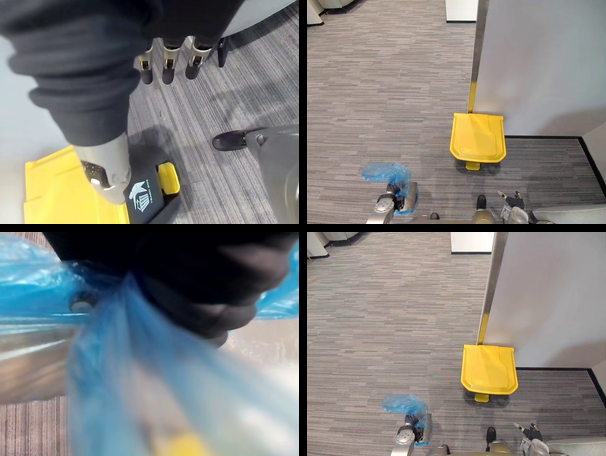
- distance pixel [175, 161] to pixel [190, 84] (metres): 0.354
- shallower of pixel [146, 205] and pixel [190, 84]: pixel [146, 205]
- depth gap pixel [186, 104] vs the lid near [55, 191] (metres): 0.291
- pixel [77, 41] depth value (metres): 0.034
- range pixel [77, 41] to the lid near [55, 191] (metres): 0.434
